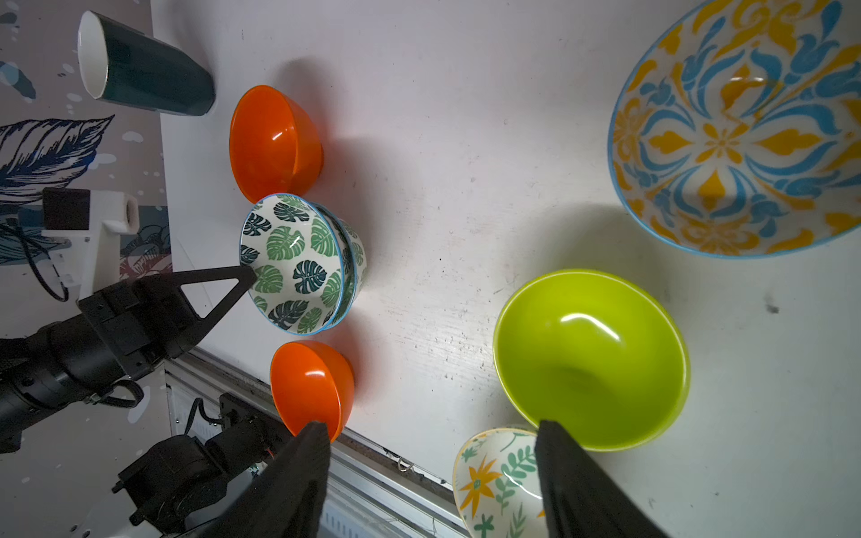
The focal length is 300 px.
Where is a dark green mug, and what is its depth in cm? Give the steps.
Position in the image: (136, 71)
Edge pixels: (128, 105), (156, 40)
Size in the image = √((156 − 128)² + (105 − 40)²) = 71 px
Real size ≈ 8.1 cm
Distance = focal length × real size ÷ size in the image = 300 × 8.1 ÷ 71 = 34.2 cm
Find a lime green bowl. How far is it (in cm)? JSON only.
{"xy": [590, 353], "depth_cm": 22.8}
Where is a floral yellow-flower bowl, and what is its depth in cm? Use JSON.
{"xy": [733, 144], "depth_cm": 18.1}
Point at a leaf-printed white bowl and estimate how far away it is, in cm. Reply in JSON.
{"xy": [288, 240], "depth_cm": 29.8}
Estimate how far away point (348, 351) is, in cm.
36.0
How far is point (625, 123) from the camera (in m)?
0.172
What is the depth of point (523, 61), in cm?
23.3
